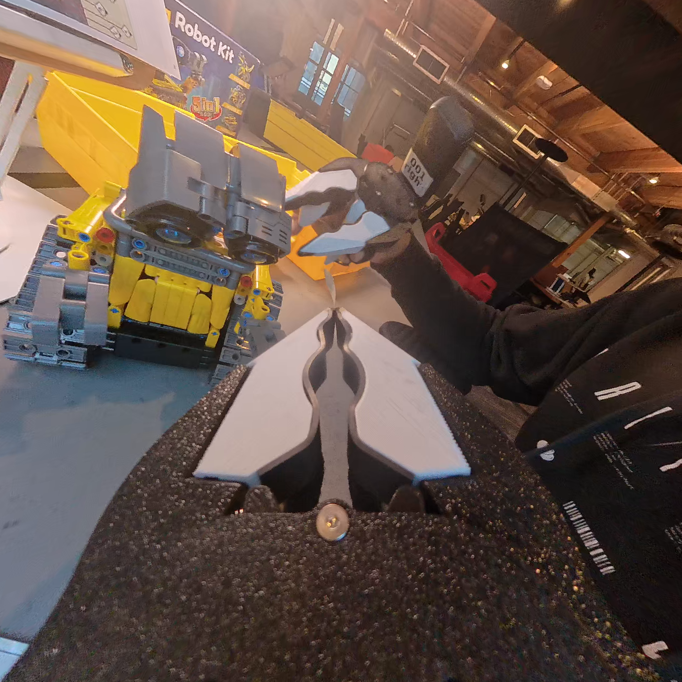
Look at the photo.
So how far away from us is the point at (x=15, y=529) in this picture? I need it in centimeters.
13.7 cm

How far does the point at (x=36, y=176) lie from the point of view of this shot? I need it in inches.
12.8 in

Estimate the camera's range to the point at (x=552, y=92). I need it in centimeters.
440.9 cm

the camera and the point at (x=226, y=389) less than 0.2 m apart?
yes

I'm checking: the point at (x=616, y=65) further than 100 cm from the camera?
yes

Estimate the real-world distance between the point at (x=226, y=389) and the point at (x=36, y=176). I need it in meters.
0.441 m

